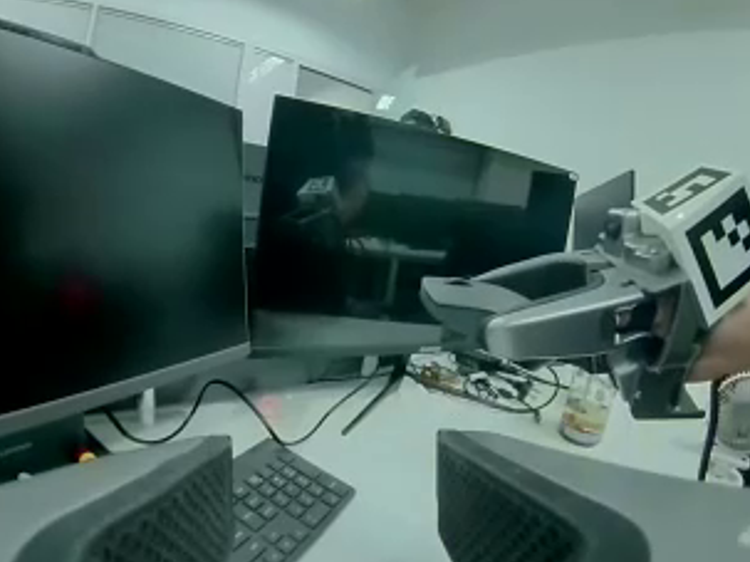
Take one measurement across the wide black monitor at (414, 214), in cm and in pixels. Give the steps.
Physical span ≈ 36.0 cm
Edge pixels: (396, 353), (426, 130)
Span in the image = √((426 − 396)² + (353 − 130)²) = 225 px
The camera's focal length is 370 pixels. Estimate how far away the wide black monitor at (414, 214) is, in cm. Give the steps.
Distance = focal length × physical span ÷ span in the image = 370 × 36.0 ÷ 225 = 59.2 cm
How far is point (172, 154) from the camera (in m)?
0.37
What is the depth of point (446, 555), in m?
0.30
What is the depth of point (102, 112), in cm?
29.9
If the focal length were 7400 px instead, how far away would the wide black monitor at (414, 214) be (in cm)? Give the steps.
Distance = focal length × physical span ÷ span in the image = 7400 × 36.0 ÷ 225 = 1184.0 cm
